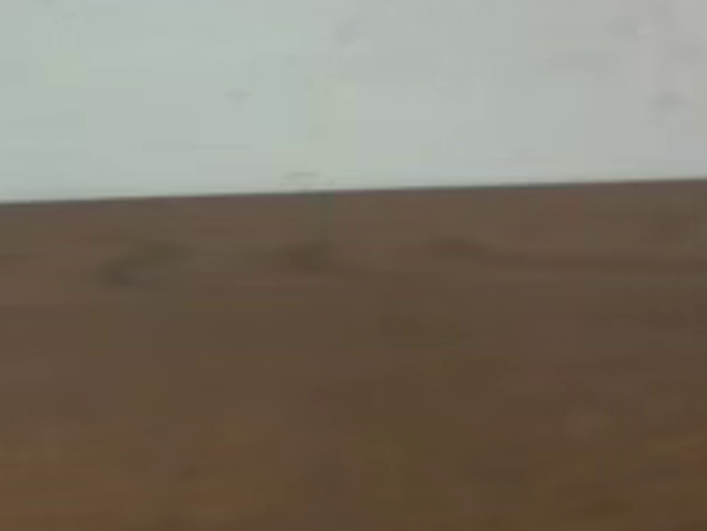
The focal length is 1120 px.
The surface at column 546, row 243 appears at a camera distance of 589 millimetres.
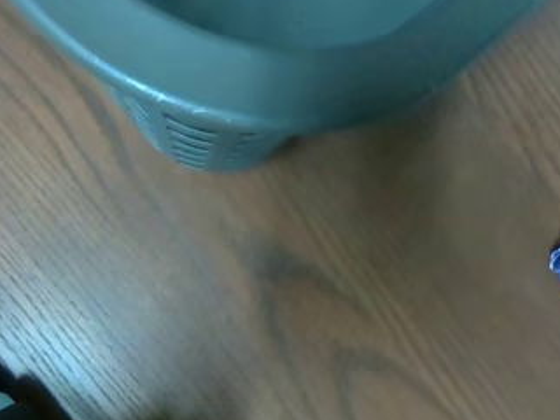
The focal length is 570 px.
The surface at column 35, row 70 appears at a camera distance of 399 millimetres.
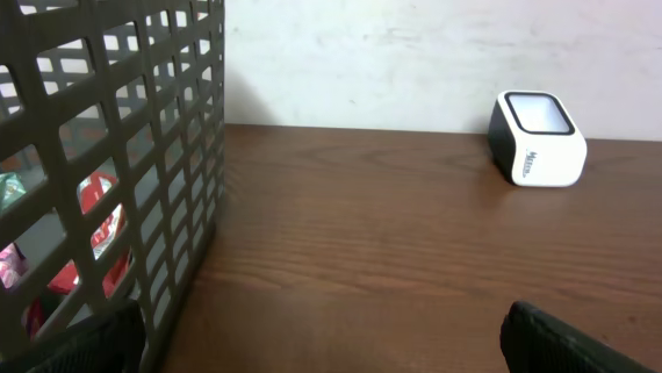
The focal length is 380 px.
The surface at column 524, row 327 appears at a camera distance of 86 millimetres.
